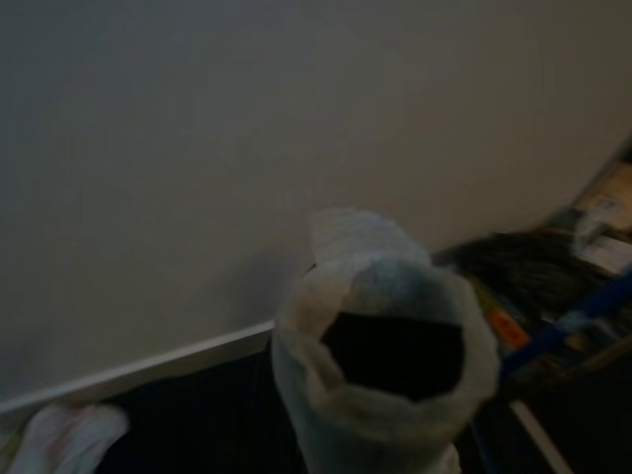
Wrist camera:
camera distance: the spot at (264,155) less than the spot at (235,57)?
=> No
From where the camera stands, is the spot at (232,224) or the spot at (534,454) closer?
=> spot at (232,224)
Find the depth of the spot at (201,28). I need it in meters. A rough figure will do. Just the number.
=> 0.33
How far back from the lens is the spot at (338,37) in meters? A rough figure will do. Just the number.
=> 0.39
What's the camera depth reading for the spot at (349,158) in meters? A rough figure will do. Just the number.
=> 0.52
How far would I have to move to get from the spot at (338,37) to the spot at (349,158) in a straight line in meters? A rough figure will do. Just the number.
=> 0.16
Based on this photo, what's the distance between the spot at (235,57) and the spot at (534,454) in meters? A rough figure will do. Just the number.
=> 0.85
